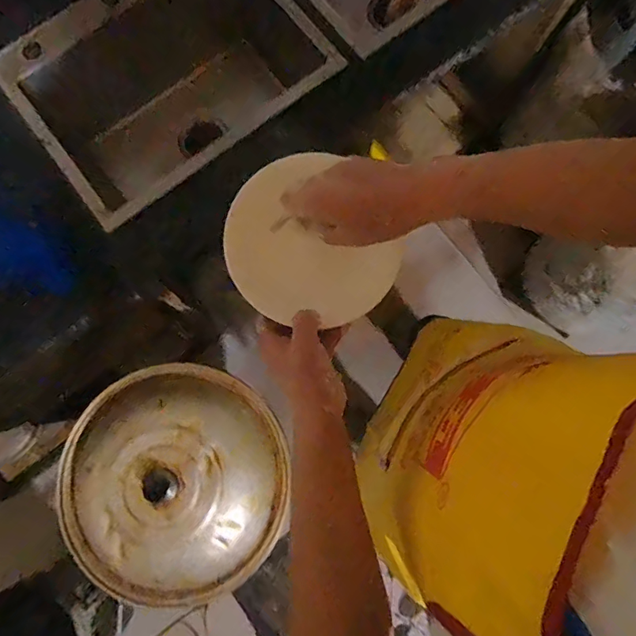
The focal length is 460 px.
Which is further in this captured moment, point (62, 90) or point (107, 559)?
point (62, 90)

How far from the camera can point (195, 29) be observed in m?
0.94

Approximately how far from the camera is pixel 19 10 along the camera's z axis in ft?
2.93

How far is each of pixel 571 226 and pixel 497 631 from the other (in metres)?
0.32

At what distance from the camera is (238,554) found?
0.80 metres

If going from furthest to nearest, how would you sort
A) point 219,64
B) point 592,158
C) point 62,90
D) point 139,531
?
point 219,64 → point 62,90 → point 139,531 → point 592,158

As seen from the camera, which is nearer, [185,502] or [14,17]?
[185,502]

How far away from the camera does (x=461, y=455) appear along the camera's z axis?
374mm

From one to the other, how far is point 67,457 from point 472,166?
0.80 m

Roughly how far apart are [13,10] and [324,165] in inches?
33.59

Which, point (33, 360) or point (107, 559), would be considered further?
point (33, 360)

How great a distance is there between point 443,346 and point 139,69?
82.2 cm

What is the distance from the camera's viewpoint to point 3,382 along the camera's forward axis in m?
1.04

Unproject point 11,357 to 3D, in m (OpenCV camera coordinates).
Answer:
(-0.701, 0.090, 1.048)

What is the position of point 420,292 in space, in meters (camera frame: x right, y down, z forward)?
(0.344, -0.086, 1.543)

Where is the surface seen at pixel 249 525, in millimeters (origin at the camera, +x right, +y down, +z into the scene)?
(-119, 363, 802)

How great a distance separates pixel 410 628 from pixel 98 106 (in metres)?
1.02

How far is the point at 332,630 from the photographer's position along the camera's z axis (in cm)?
39.4

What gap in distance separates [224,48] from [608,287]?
3.170 feet

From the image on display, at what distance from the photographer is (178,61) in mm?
965

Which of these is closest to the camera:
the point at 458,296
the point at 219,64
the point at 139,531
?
the point at 139,531

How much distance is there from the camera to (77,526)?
79.6cm

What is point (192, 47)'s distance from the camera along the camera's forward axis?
95.7 centimetres
